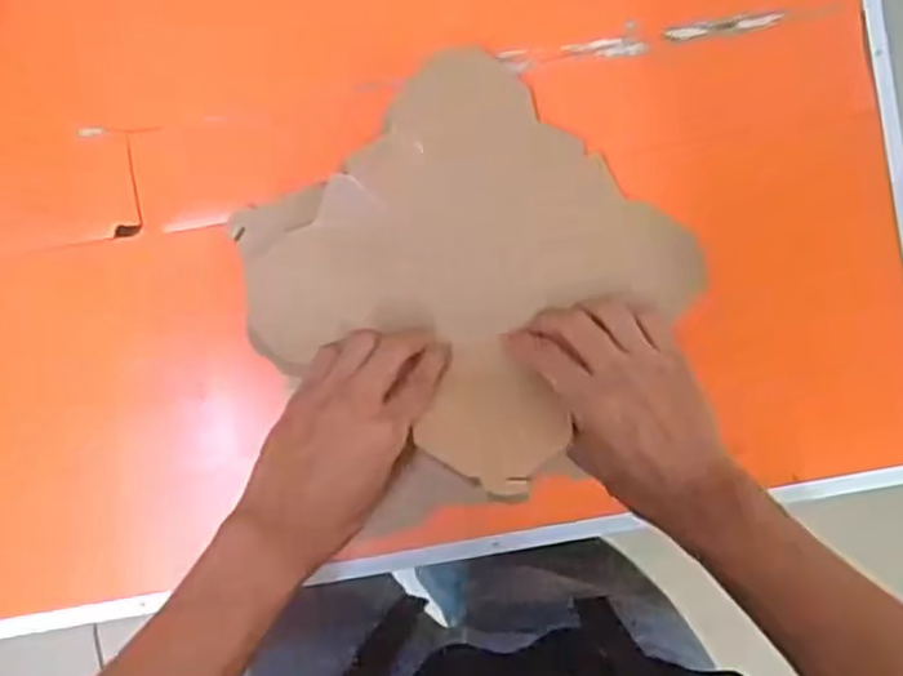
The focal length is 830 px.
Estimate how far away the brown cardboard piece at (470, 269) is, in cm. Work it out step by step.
Edges: (233, 218), (527, 488)
Physical span ~ 27.1 cm
Span in pixels = sqrt((527 - 233)**2 + (488 - 218)**2) = 399 px
Distance from the camera = focal length * physical span / span in pixels = 830 * 27.1 / 399 = 56.4 cm
